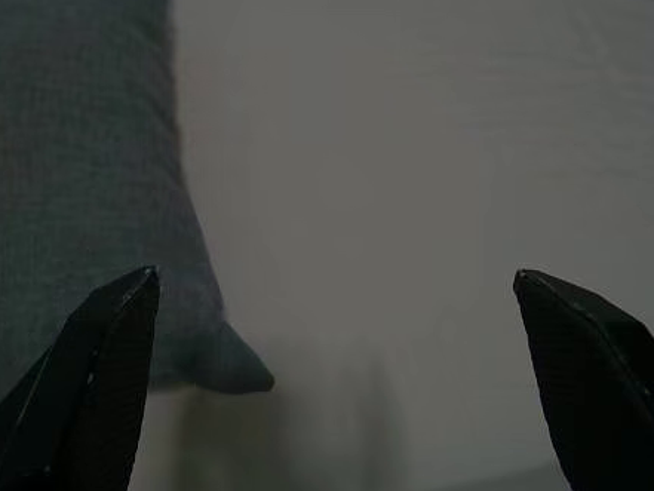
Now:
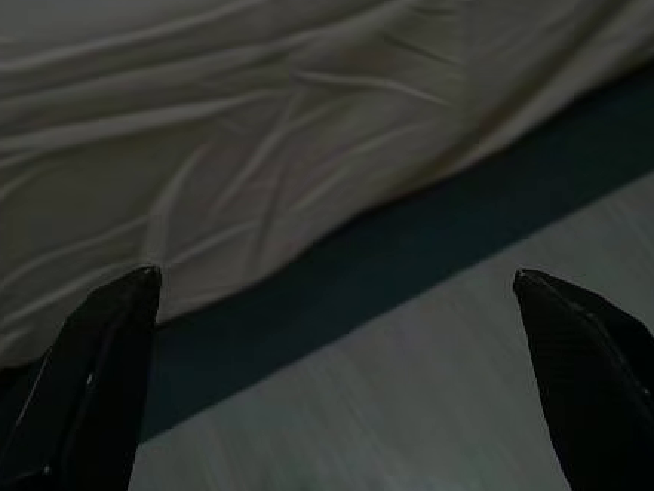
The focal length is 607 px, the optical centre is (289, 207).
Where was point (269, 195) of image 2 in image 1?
out of view
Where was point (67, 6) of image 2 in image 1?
out of view
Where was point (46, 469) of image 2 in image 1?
on the gripper
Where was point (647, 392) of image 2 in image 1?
on the gripper
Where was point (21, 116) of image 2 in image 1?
out of view
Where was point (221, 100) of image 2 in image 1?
out of view
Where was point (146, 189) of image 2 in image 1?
out of view
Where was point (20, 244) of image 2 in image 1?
out of view
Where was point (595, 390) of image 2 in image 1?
on the gripper
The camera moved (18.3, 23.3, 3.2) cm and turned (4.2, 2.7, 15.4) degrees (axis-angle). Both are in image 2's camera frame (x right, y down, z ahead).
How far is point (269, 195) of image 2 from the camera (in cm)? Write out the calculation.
Match in image 1: out of view, so can't triangulate
Estimated depth ~ 31.6 cm
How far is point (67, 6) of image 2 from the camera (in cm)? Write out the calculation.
Match in image 1: out of view, so can't triangulate
Estimated depth ~ 21.9 cm
